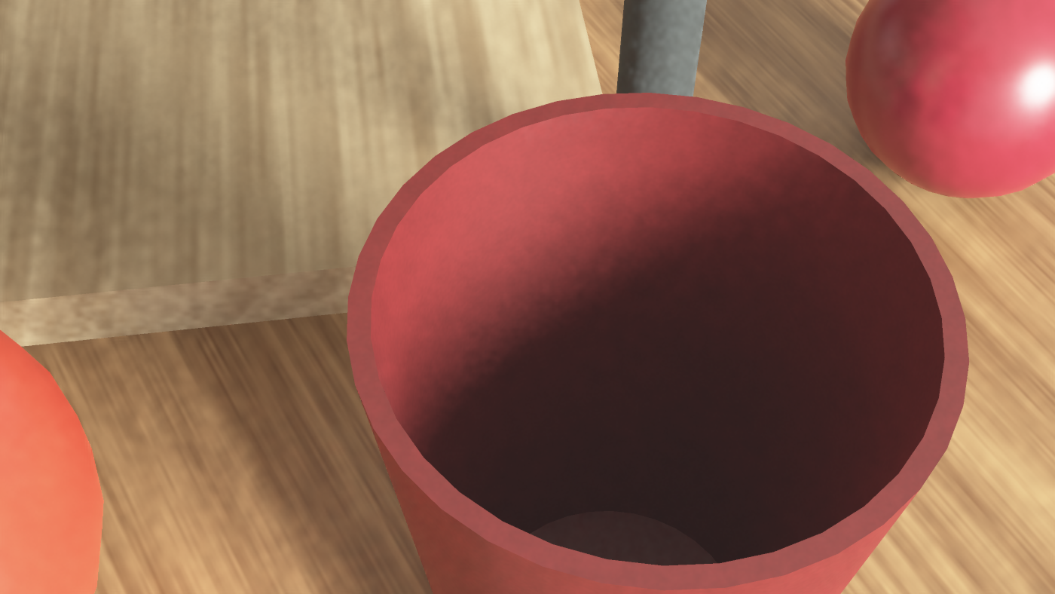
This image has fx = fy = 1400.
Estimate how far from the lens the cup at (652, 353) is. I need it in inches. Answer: Approximately 9.3 inches
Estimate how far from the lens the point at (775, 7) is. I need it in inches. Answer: Approximately 14.4 inches
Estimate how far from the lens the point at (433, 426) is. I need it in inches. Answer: Approximately 8.4 inches
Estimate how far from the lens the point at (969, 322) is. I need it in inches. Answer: Approximately 11.9 inches
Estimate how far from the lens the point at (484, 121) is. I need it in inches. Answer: Approximately 12.5 inches
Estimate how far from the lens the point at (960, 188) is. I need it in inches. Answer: Approximately 11.9 inches
